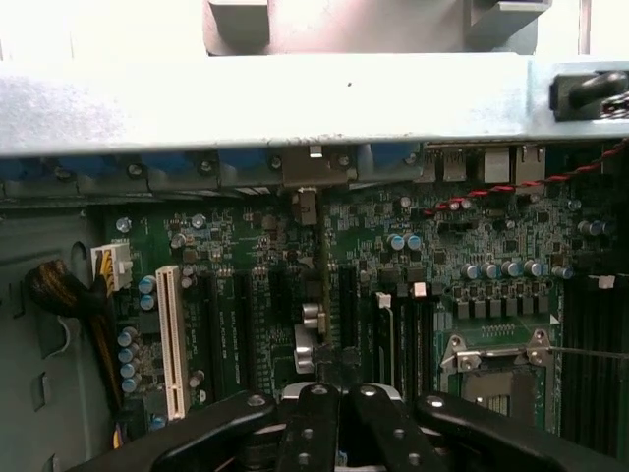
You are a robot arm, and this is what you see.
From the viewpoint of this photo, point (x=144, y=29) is 0.229 meters away.
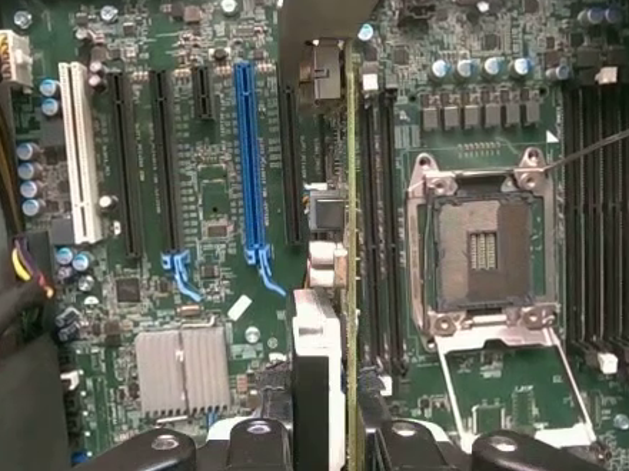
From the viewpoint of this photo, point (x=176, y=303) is 0.286 meters away.
